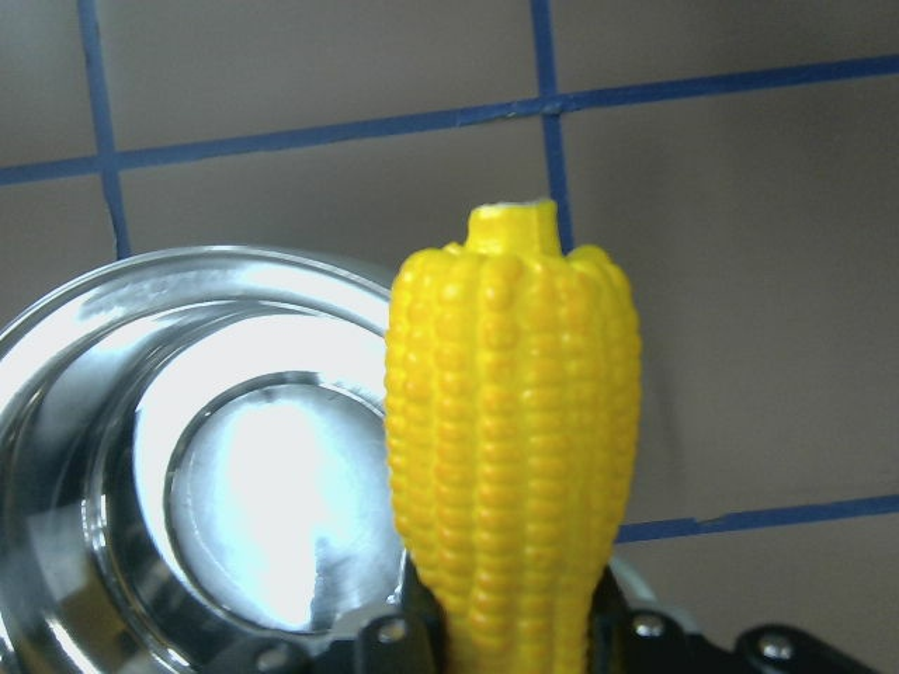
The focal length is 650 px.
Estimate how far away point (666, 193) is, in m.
0.34
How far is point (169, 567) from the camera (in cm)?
27.8
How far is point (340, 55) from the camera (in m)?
0.34
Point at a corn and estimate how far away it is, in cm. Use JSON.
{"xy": [513, 340], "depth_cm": 11.8}
